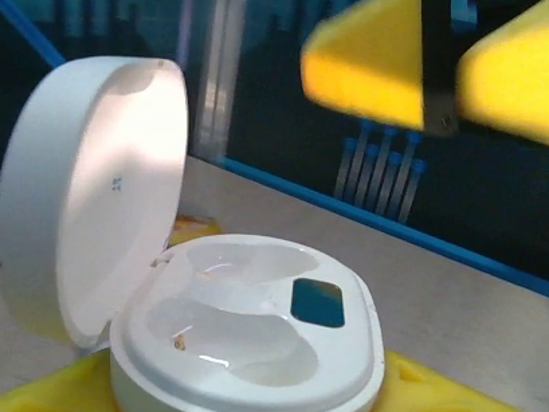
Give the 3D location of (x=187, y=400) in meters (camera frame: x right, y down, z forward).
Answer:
(-0.010, 0.023, 0.061)

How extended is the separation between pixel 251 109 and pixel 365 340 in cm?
84.1

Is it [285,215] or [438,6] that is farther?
[285,215]

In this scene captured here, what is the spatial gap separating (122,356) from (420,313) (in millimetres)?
558

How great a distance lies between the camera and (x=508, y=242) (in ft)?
2.42

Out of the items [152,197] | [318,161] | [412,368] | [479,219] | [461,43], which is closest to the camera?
[412,368]

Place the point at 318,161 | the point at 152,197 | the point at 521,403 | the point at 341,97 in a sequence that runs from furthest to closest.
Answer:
the point at 318,161, the point at 521,403, the point at 341,97, the point at 152,197

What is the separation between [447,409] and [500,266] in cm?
73.8

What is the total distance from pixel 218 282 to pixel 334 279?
0.02 meters

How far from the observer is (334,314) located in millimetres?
81

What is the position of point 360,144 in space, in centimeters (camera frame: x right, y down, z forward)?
(13.0, -9.5, 80.9)

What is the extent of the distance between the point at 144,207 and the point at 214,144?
0.84m

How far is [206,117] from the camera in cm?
90.7

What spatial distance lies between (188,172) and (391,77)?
0.66 metres

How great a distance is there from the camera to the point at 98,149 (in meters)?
0.08

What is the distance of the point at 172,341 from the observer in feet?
0.23

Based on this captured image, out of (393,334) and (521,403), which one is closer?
(521,403)

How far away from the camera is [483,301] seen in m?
0.63

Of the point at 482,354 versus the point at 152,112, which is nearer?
the point at 152,112

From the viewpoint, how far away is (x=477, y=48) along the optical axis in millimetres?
122

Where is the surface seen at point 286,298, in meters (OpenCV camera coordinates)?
(0.002, 0.014, 0.082)

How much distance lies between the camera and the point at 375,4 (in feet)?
0.66

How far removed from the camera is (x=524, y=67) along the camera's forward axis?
11.7cm
